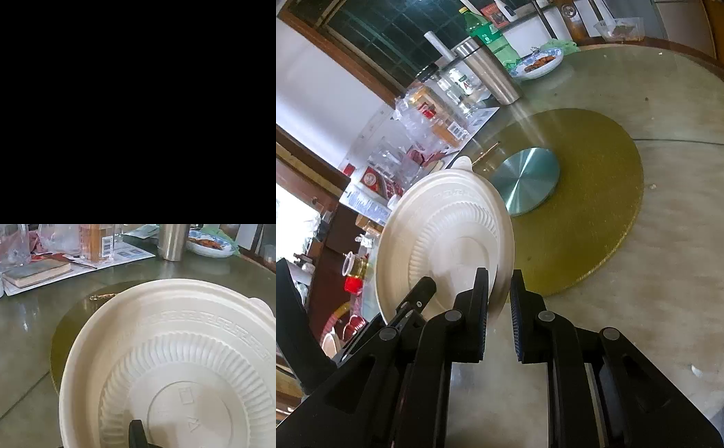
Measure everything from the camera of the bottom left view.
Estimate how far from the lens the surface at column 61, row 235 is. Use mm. approximately 411 millimeters
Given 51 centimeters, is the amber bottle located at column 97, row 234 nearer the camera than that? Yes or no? yes
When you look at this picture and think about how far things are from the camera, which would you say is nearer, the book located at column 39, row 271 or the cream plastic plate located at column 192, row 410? the cream plastic plate
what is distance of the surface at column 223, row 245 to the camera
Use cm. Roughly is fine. approximately 60 centimeters
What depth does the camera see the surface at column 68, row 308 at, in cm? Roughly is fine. approximately 33 centimeters
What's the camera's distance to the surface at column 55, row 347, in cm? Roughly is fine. approximately 26 centimeters
